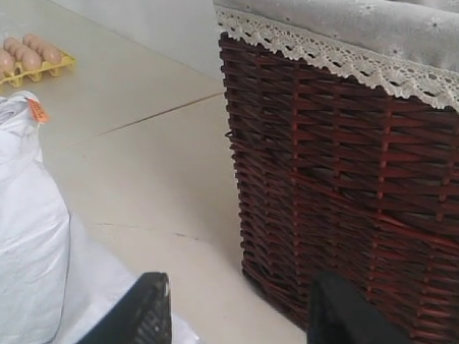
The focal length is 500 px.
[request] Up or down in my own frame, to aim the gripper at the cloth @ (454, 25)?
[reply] up
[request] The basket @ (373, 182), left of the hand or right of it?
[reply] right
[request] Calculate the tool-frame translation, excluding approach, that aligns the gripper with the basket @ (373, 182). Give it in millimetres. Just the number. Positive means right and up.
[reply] [104, -69]
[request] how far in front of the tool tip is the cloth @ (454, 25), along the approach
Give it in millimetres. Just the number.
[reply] 189
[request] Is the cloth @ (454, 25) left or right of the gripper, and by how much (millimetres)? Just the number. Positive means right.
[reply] 122
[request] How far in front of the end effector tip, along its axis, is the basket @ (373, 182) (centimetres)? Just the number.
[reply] 25.0
